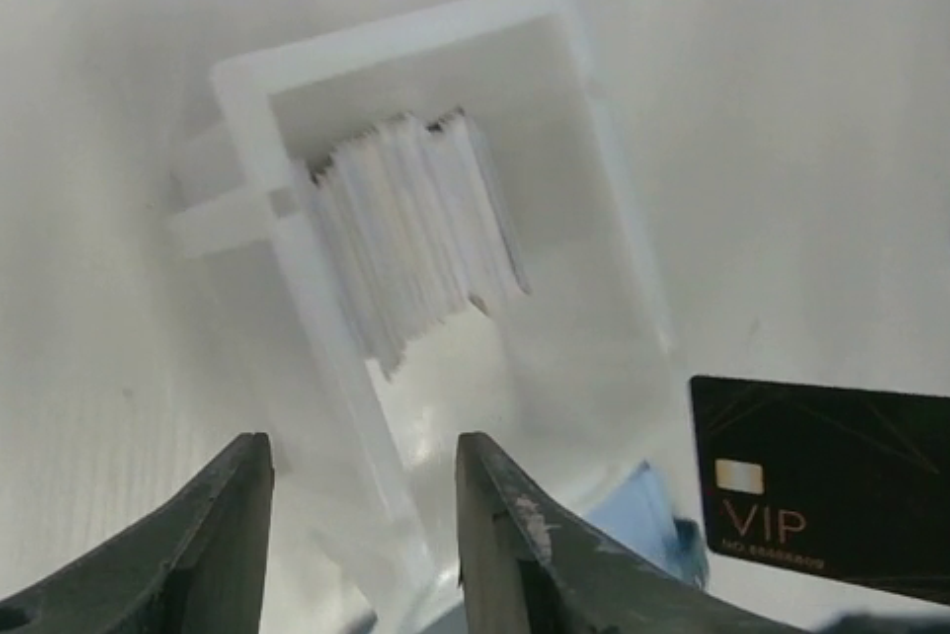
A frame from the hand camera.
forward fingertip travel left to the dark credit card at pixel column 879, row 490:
14 mm
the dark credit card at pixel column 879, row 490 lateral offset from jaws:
right 117 mm
